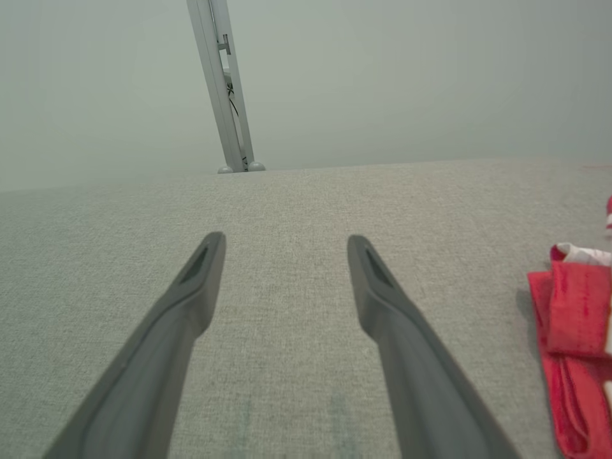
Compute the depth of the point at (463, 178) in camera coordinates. 345 mm
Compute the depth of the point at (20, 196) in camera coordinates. 420 mm
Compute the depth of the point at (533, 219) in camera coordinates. 269 mm
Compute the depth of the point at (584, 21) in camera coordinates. 514 mm
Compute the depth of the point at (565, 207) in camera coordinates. 284 mm
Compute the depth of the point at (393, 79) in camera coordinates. 590 mm
